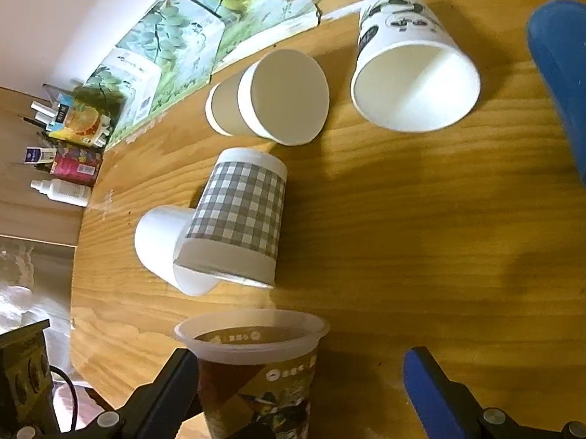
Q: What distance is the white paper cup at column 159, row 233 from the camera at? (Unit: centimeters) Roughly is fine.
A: 24 centimeters
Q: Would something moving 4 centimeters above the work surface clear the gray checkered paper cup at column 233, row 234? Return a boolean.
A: false
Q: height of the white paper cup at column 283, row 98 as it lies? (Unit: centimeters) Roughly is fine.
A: 7 centimeters
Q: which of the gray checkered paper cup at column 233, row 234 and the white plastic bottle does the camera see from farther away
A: the white plastic bottle
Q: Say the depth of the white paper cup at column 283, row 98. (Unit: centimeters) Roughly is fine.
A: 19 centimeters
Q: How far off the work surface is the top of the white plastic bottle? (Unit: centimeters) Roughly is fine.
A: 10 centimeters
